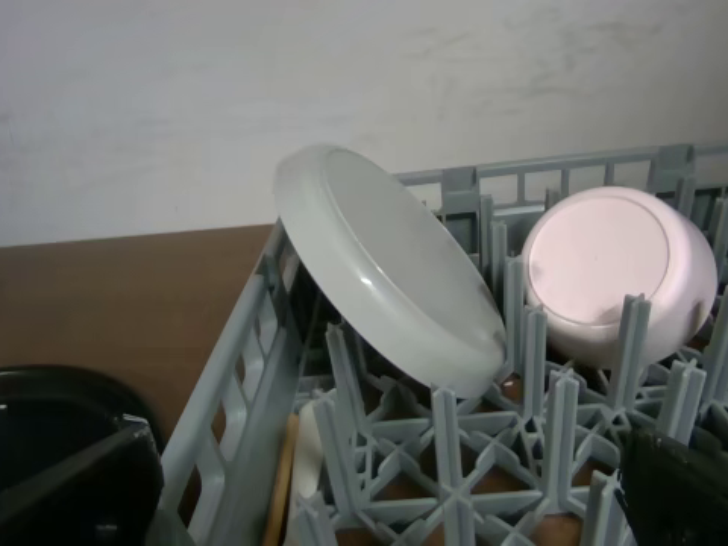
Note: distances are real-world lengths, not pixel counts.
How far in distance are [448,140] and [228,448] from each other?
0.45 metres

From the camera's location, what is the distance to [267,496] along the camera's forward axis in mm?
263

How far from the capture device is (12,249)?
717 mm

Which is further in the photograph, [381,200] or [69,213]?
[69,213]

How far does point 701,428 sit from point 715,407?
17mm

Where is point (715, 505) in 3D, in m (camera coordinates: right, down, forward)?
(0.050, 0.033, 0.067)

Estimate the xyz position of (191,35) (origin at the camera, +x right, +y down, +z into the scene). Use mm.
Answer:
(-191, -264, 556)

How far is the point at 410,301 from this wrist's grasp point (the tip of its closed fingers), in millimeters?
139

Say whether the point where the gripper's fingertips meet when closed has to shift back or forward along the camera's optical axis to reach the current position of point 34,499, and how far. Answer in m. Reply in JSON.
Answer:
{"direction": "back", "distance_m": 0.029}

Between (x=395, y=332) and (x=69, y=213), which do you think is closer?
(x=395, y=332)

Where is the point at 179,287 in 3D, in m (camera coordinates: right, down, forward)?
(-0.199, 0.016, 0.546)

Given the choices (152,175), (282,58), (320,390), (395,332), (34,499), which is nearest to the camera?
(34,499)

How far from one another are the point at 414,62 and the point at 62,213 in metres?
0.51

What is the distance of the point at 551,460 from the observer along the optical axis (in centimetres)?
22.8

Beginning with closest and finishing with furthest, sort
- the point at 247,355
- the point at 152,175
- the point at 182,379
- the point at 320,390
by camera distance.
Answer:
the point at 247,355 → the point at 320,390 → the point at 182,379 → the point at 152,175

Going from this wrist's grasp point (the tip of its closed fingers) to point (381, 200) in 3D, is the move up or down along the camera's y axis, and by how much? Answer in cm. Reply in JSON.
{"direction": "up", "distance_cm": 7.9}

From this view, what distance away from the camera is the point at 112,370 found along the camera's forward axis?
0.43 metres

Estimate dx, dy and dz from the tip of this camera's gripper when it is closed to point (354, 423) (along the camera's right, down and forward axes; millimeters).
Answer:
(-11, 57, 205)

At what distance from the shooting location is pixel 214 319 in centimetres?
47.9

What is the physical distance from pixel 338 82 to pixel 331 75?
12 millimetres

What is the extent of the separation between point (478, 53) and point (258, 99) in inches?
10.07

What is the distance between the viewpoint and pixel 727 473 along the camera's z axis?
0.07m

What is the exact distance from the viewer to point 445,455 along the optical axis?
0.23 meters

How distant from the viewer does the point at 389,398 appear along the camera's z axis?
1.054 ft

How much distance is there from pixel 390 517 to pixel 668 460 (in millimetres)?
207

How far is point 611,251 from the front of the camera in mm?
284

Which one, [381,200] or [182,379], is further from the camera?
[182,379]
